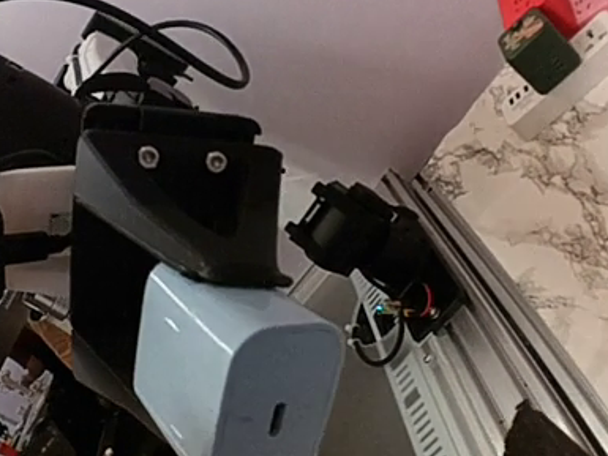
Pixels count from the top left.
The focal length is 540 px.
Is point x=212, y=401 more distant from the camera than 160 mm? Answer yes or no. No
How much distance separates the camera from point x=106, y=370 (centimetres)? That's 15.4 cm.
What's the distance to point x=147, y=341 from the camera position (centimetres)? 12.2 cm.
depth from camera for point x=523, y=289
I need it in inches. Looks like 17.6 in.
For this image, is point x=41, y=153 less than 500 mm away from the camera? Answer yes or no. Yes
